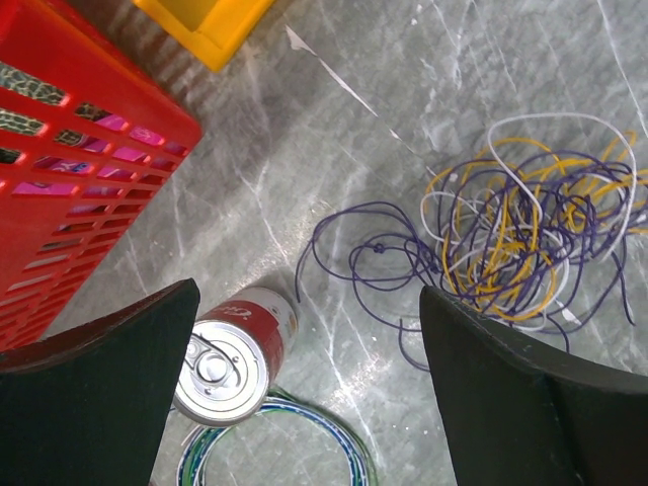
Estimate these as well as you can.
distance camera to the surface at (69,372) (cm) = 7.5
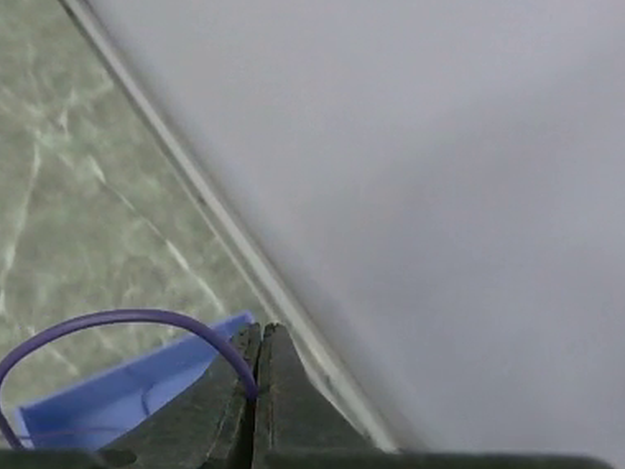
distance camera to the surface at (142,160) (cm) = 58.1
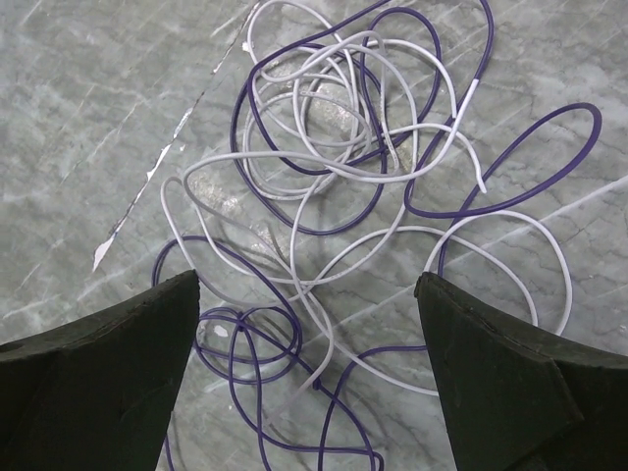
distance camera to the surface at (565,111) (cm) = 14.6
